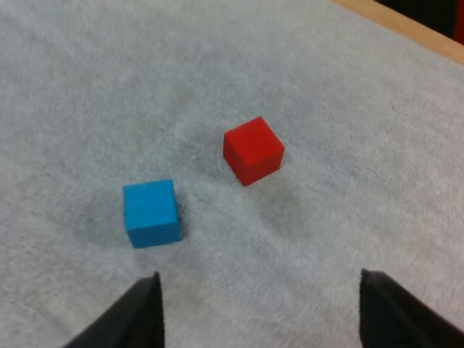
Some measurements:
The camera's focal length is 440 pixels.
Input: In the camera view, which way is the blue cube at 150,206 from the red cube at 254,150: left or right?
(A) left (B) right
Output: A
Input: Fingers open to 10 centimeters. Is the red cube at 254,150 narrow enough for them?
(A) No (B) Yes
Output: B
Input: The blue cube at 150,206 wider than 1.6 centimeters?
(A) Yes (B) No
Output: A
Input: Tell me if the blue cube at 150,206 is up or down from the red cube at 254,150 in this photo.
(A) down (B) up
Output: A
